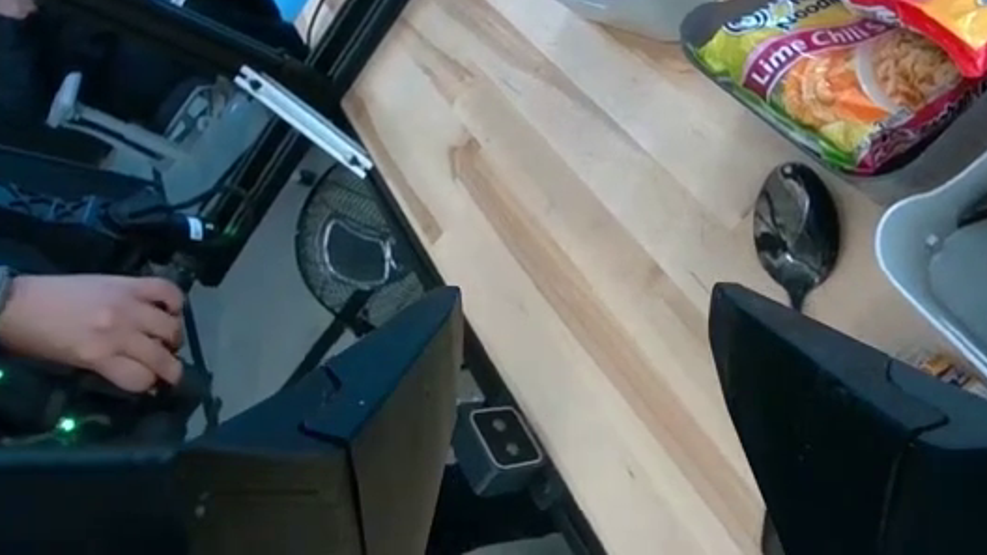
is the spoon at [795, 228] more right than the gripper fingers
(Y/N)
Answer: Y
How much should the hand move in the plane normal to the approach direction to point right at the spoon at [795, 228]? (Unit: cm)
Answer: 12 cm to the right, then 6 cm down
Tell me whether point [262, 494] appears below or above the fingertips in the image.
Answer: Below
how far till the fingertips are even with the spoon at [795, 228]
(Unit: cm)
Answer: About 20 cm
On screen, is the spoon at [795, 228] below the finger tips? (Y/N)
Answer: N
